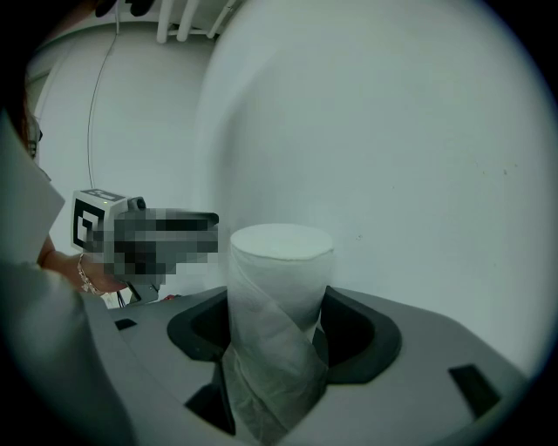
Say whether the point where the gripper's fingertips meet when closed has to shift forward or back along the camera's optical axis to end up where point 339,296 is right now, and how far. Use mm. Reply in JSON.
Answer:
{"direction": "back", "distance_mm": 44}

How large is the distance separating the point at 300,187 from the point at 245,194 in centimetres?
10.6

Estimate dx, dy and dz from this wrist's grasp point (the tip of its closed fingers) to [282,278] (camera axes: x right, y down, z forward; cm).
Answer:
(0.8, -2.6, -4.6)

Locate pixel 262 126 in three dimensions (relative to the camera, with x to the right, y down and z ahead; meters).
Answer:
(-0.021, -0.119, 0.142)

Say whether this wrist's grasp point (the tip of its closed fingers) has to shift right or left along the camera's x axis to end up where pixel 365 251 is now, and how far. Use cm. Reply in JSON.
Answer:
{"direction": "right", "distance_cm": 6.3}

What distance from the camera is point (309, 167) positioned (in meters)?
0.102

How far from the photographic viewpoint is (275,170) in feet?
0.437

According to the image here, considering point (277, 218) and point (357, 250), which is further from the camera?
point (277, 218)

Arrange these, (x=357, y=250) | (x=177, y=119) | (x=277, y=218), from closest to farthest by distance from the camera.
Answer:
(x=357, y=250)
(x=277, y=218)
(x=177, y=119)

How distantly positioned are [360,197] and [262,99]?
0.174m

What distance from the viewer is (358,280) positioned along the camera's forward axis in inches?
3.17

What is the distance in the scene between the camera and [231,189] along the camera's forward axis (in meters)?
0.231

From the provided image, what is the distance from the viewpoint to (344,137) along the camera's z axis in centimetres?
7.6

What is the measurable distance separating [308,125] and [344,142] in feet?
0.128

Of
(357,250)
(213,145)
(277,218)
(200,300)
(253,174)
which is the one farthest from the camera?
(213,145)

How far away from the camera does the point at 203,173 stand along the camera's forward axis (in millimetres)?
398

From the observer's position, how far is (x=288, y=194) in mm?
124

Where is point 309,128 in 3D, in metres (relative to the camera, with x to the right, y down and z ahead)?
(0.025, -0.078, 0.095)

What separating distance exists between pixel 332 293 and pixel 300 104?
154 millimetres

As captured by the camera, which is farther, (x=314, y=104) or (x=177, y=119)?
(x=177, y=119)

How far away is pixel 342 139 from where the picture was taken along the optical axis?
0.254 feet

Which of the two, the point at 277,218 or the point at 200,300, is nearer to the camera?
the point at 200,300

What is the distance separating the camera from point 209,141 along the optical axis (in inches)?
13.39

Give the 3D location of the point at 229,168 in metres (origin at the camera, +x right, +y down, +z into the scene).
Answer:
(-0.096, -0.102, 0.231)

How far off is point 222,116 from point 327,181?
32.3 cm

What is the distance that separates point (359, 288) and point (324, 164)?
9.5 cm

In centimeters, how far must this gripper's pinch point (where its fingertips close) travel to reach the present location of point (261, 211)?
9.0
